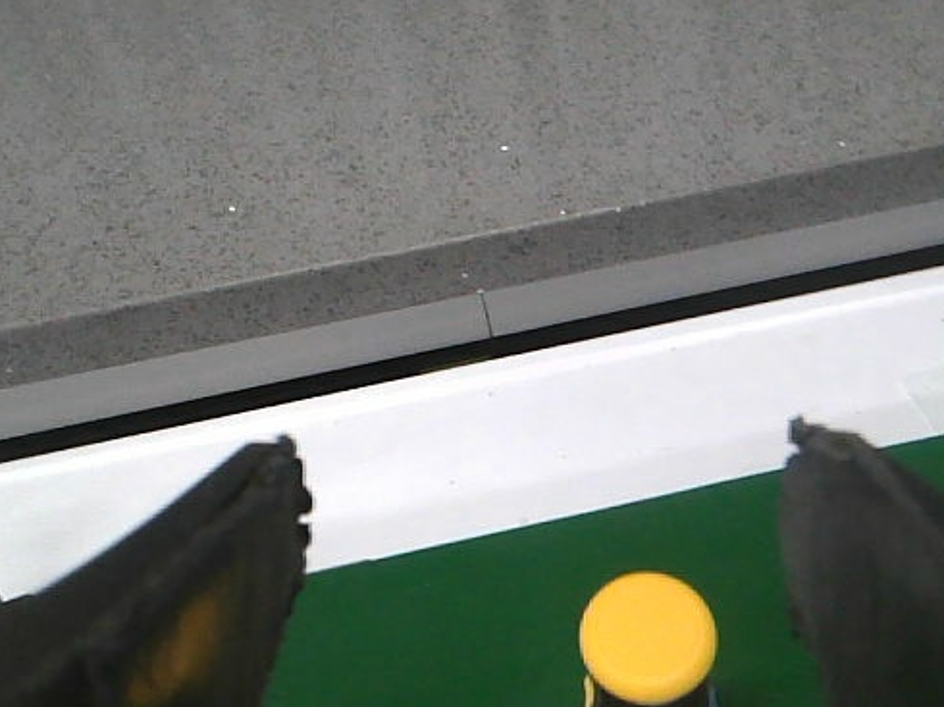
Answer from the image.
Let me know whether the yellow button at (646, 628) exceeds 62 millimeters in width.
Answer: Nope.
